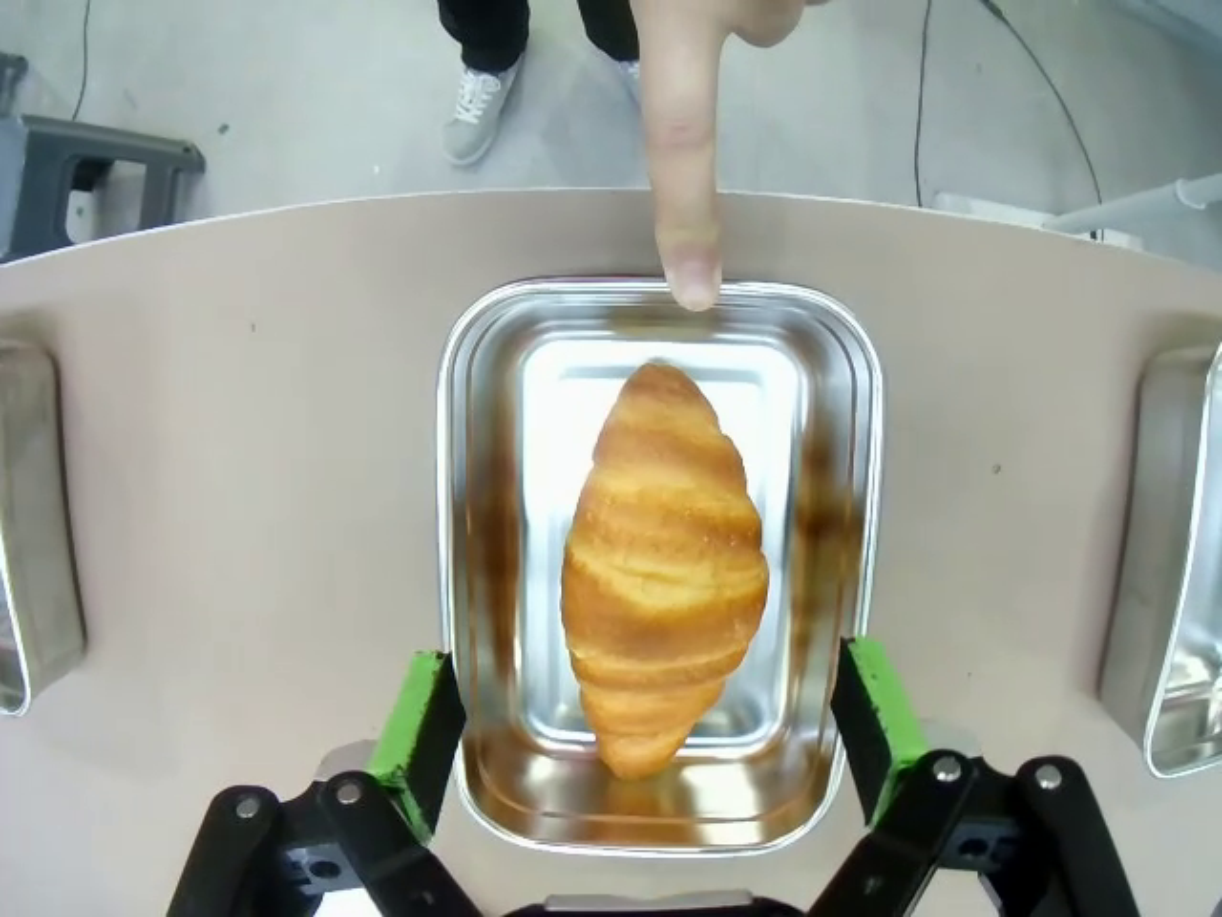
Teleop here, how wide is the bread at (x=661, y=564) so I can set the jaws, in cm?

About 6.5 cm.

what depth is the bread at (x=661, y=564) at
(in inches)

About 8.1 in.

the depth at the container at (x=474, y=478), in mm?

About 218 mm.

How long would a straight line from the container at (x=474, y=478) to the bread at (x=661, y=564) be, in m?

About 0.066 m.

